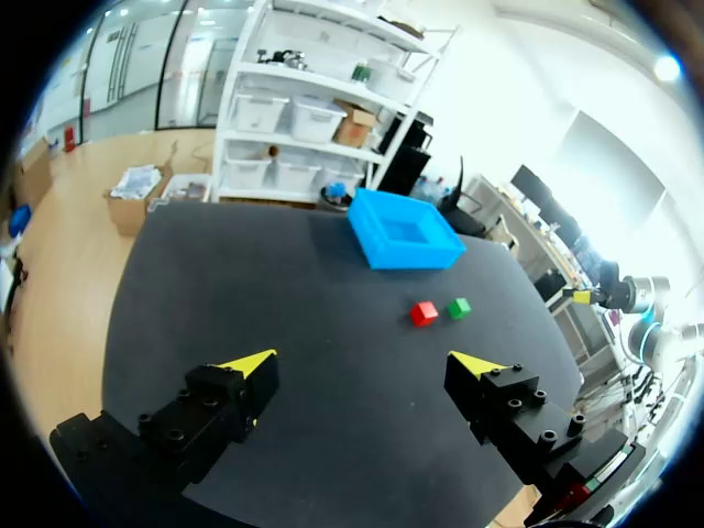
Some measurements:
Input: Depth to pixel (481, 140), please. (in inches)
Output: 85.1 in
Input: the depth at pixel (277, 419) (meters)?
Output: 0.202 m
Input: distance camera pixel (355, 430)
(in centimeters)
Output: 22.5 cm
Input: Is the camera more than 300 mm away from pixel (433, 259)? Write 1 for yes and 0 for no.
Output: 1
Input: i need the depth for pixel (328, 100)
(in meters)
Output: 1.323 m
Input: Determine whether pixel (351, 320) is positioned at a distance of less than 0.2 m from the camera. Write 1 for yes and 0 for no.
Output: 0
